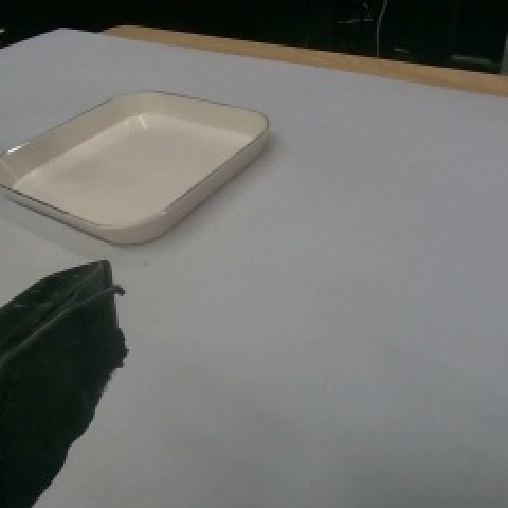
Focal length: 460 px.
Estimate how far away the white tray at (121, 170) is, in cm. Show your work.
Physical size ≈ 15.6 cm
Edges: (42, 213), (251, 110)
Apparent size = √((251 − 42)² + (213 − 110)²) = 233 px
Distance from the camera = focal length × physical size / apparent size = 460 × 15.6 / 233 = 30.8 cm
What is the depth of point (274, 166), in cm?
31.3
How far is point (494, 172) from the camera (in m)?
0.289
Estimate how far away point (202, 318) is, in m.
0.215
